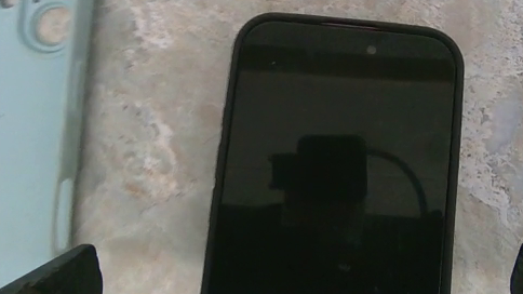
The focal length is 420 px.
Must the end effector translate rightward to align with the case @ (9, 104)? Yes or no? no
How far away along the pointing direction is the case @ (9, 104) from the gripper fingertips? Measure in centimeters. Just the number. 6.2
